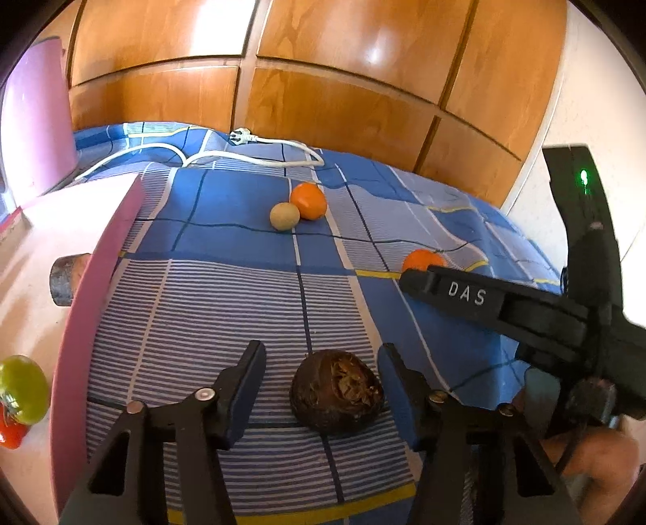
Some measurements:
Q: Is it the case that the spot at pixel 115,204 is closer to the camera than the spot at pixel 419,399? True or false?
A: False.
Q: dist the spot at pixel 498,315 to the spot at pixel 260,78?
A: About 44.9 centimeters apart.
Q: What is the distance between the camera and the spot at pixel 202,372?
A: That's 10.6 centimeters.
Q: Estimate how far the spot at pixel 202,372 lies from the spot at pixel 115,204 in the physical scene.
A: That's roughly 13.5 centimeters.
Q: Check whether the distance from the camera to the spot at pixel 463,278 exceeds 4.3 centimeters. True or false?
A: True.
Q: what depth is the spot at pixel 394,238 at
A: I'd say 24.5 centimeters.
